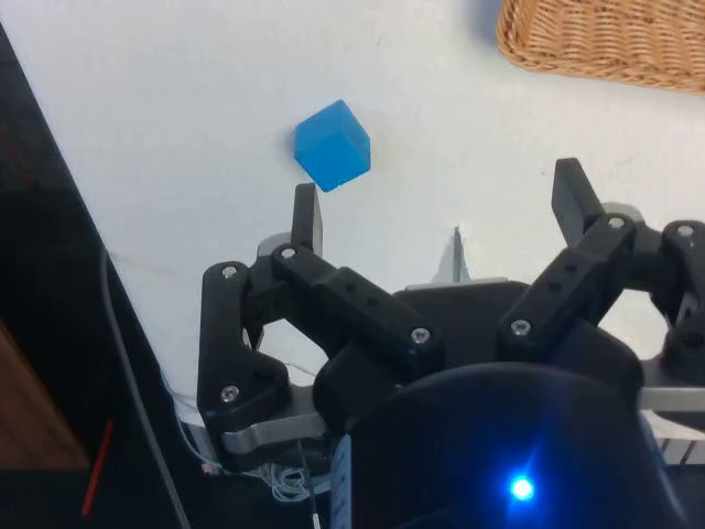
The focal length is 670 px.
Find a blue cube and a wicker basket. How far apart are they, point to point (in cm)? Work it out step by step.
Blue cube: pixel (332, 149), depth ≈ 57.1 cm
Wicker basket: pixel (647, 43), depth ≈ 52.1 cm
Gap across the image ≈ 25.5 cm
Depth gap = 57.1 - 52.1 = 5.0 cm
Total distance = √(gap across the image² + depth gap²) = √(25.5² + 5.0²) = 26.0 cm
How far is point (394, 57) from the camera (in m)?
0.567
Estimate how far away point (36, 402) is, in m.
0.996
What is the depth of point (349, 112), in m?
0.596
